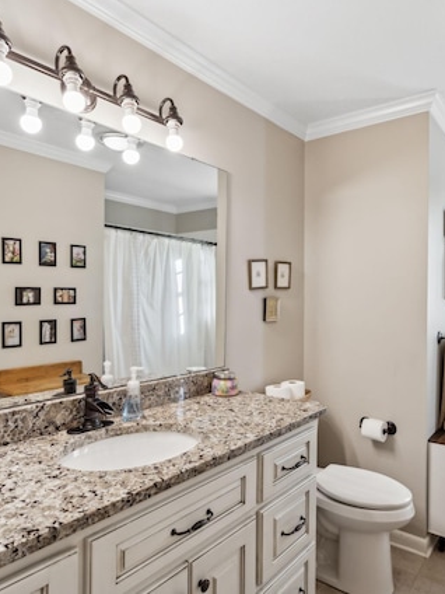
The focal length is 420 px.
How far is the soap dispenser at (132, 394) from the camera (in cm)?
155.3
